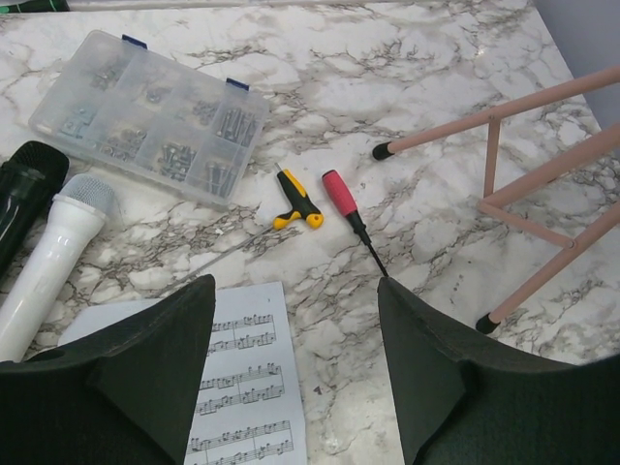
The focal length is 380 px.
1. L/R offset to the sheet-music page seen at column 243, row 388 from the tips?
Looks like 6.2 cm to the left.
2. would 6 cm of forward travel leave the gripper short of the sheet-music page seen at column 243, row 388
Write 1 for yes and 0 for no.
0
